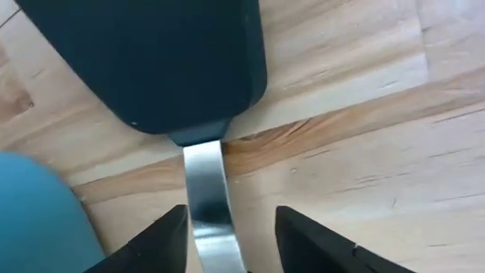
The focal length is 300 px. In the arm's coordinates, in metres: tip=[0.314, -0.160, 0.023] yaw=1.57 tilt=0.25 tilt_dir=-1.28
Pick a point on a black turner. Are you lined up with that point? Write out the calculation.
Black turner: pixel (155, 63)
Where the gripper would land: (233, 209)
Gap right in the image ≈ -0.028 m
Gap up in the image ≈ 0.053 m
Image right, in the arm's axes = (cos(yaw), sin(yaw)) = (cos(1.57), sin(1.57)) = (0.001, 1.000)
Image up, in the arm's axes = (-sin(yaw), cos(yaw)) = (-1.000, 0.001)
Move = gap right × image right + gap up × image up = -0.028 × (0.001, 1.000) + 0.053 × (-1.000, 0.001) = (-0.053, -0.028) m
Goal = tip + move = (0.314, -0.160) + (-0.053, -0.028) = (0.261, -0.188) m
Length of the move = √((-0.053)² + (-0.028)²) = 0.060 m
Lined up (within 0.02 m)? 0.060 ≥ 0.02, so no
